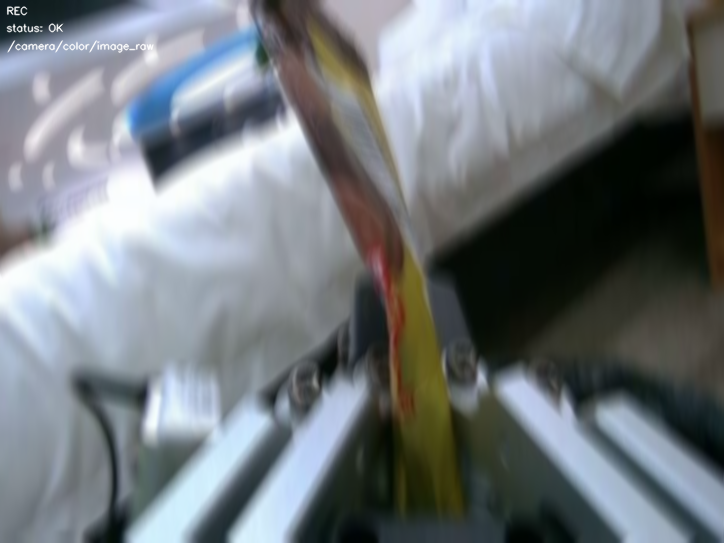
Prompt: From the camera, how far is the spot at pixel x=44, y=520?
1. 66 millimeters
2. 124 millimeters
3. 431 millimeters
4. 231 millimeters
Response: 3

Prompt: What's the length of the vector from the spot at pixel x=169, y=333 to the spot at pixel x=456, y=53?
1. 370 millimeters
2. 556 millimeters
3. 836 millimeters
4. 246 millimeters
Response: 2

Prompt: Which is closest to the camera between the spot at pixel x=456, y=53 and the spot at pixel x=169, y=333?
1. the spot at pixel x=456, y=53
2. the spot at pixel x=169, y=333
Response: 2

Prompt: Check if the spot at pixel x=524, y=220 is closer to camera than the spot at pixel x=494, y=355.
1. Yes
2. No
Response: 1

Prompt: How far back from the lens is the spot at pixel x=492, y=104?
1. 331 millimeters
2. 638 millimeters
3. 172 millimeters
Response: 2

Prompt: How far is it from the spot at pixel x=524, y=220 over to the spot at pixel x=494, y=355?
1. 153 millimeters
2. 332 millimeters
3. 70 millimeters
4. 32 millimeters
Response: 2

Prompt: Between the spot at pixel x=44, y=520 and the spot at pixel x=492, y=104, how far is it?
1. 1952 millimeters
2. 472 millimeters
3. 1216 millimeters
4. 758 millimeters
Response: 4

